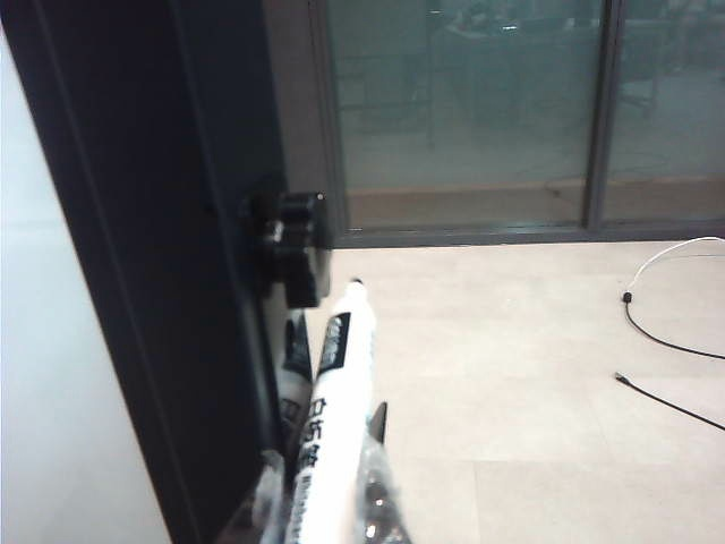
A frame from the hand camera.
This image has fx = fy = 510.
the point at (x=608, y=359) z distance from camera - 1.521 m
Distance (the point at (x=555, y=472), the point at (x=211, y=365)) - 1.239 m
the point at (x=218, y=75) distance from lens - 0.077 m
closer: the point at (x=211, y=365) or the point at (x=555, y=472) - The point at (x=211, y=365)
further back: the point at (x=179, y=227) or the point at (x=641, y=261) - The point at (x=641, y=261)
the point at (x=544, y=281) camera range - 1.952 m
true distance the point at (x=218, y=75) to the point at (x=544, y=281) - 1.997 m
